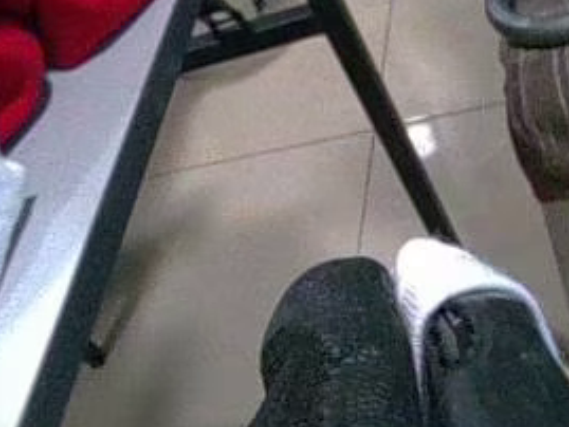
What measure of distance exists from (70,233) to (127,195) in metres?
0.030

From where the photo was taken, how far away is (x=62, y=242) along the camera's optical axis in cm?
29.7

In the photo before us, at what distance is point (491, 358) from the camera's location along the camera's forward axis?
69mm

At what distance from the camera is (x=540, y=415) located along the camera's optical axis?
63mm

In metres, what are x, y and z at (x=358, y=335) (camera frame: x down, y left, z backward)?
(0.011, -0.006, -0.075)

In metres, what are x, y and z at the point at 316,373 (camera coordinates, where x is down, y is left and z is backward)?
(0.013, -0.003, -0.071)

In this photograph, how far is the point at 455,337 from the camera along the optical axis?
2.93 inches

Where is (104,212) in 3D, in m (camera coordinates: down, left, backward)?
(0.000, 0.063, -0.306)

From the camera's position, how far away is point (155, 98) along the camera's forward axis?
353mm

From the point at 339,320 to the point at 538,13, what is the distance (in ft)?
2.309

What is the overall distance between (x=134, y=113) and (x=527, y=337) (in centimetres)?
28.0

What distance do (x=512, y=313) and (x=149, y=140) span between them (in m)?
0.278

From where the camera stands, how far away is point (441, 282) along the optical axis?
8.4 cm

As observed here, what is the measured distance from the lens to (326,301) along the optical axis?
82 mm

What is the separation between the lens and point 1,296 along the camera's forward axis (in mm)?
288

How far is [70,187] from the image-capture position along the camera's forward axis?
1.046ft
